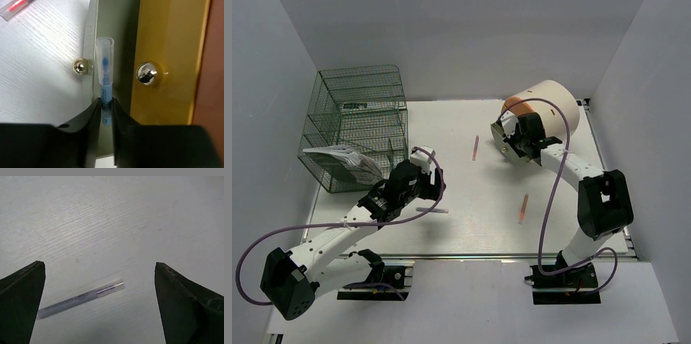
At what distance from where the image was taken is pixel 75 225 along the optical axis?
0.981 ft

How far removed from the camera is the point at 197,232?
32.9 cm

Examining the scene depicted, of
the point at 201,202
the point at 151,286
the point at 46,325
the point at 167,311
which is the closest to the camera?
the point at 167,311

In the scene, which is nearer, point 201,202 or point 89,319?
point 89,319

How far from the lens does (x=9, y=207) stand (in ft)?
0.936

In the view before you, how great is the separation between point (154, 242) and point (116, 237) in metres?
0.054

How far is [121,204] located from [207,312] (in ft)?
0.848

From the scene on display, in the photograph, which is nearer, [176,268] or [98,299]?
[98,299]

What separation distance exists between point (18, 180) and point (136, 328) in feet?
0.834

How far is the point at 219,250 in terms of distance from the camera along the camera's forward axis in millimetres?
333

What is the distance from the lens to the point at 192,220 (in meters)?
0.329

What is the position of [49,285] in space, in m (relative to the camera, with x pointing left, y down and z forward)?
(0.080, 0.032, 0.289)

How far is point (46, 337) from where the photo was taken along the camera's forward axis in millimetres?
284

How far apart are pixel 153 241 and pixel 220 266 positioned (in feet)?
0.353

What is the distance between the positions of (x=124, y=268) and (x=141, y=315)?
0.220ft

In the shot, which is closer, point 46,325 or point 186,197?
point 46,325

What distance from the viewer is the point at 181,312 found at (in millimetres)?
97

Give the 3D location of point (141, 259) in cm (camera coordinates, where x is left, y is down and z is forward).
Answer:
(-4.0, -0.1, 31.2)

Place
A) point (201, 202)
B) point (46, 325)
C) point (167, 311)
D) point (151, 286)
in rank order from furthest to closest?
point (201, 202), point (151, 286), point (46, 325), point (167, 311)

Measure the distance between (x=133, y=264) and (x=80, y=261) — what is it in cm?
7.3

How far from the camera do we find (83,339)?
11.50 inches

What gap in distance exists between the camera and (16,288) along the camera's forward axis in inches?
4.11

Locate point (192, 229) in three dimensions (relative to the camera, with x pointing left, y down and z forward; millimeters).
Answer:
(-118, -45, 328)
